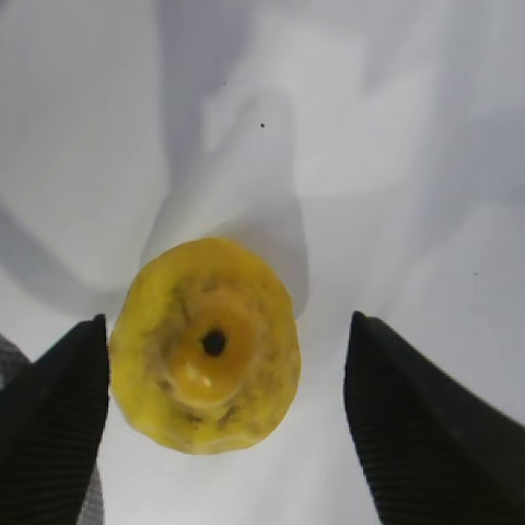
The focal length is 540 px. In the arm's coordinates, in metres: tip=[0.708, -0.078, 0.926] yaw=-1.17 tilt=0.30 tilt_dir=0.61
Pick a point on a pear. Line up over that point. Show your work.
Pear: at (206, 345)
Where the gripper would land: (229, 320)
Error right in the image ≈ -0.007 m
Error up in the image ≈ -0.006 m
Image right, in the arm's axes = (cos(yaw), sin(yaw)) = (cos(-1.17), sin(-1.17)) = (0.390, -0.921)
Image up, in the arm's axes = (-sin(yaw), cos(yaw)) = (0.921, 0.390)
Move = error right × image right + error up × image up = -0.007 × (0.390, -0.921) + (-0.006) × (0.921, 0.390) = (-0.008, 0.004) m
Goal = tip + move = (0.708, -0.078) + (-0.008, 0.004) = (0.700, -0.074) m
Distance to move = √((-0.008)² + 0.004²) = 0.009 m
Lined up before the move (within 0.02 m)? 0.009 < 0.02, so yes
